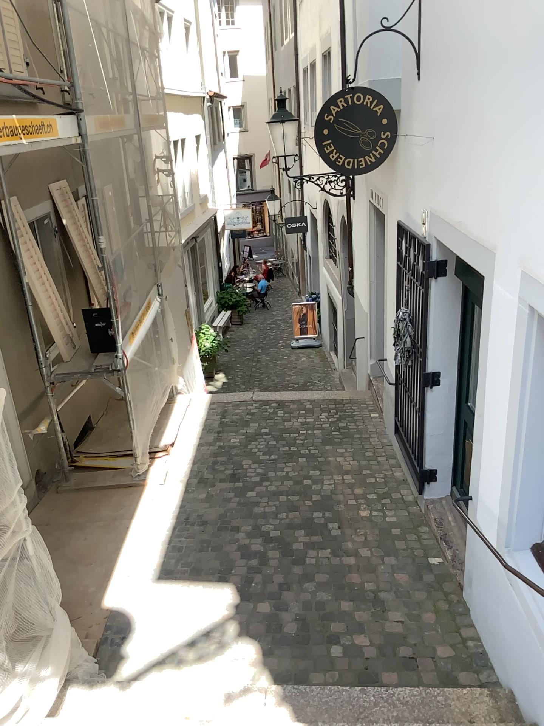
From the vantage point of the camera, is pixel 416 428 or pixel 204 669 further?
pixel 416 428

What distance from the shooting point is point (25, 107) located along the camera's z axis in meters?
3.68

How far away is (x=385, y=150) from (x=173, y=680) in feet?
12.3

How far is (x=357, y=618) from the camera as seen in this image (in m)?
3.75

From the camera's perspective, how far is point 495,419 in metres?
2.99

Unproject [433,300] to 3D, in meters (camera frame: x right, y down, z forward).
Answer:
(1.18, -0.44, 4.44)

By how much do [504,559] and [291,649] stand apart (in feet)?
4.39

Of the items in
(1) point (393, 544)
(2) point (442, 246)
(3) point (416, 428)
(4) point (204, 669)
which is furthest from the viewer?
(3) point (416, 428)

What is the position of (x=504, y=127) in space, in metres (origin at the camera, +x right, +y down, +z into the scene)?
(0.99, -1.00, 2.59)

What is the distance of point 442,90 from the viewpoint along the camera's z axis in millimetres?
3510

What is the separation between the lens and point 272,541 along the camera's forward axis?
467 cm

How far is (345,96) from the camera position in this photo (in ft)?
14.1

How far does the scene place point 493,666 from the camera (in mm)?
3275

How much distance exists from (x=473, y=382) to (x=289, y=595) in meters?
2.00

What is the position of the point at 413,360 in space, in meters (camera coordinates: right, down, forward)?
(1.13, -0.01, 4.84)

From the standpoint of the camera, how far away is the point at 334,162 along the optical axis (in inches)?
176

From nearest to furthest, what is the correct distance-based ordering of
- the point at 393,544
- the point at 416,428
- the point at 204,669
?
1. the point at 204,669
2. the point at 393,544
3. the point at 416,428

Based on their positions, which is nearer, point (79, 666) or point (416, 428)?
point (79, 666)

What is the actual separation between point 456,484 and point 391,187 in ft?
8.13

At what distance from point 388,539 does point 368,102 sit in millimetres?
3241

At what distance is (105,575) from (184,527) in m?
0.84

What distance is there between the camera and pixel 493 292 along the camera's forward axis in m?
2.91
